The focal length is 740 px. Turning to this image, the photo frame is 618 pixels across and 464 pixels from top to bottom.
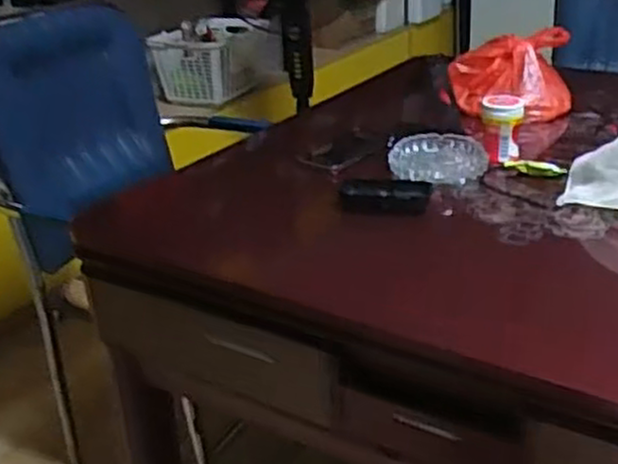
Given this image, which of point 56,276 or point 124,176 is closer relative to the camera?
point 56,276

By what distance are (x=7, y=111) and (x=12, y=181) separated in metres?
0.121

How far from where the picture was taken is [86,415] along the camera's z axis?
1530 mm

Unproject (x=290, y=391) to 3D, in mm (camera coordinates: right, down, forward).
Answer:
(-19, 167, 773)

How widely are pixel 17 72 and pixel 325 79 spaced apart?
1656mm

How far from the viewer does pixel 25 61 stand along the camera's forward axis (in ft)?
4.318

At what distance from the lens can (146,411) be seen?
104.1cm

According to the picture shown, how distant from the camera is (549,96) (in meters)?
1.148

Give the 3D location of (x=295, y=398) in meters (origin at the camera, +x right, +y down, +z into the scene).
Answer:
(-0.014, 0.173, 0.772)

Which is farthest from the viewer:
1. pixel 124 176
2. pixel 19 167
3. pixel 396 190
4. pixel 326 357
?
pixel 124 176

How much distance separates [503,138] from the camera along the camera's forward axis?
0.979 m

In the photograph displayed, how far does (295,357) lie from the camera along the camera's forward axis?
75.6 cm

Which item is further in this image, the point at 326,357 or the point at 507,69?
the point at 507,69

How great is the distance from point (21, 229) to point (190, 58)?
135.0 cm

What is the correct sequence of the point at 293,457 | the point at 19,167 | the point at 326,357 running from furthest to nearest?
the point at 19,167 > the point at 293,457 > the point at 326,357

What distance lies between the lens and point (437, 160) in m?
0.972

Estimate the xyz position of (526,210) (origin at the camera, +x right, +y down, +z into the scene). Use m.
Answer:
(0.259, -0.026, 0.879)

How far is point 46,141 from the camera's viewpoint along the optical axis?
1.373m

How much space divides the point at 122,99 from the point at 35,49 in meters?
0.213

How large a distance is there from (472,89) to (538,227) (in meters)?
0.411

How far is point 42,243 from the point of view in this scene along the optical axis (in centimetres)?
131.9

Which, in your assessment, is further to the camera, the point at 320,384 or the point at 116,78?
the point at 116,78

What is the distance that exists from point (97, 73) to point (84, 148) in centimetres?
14.5
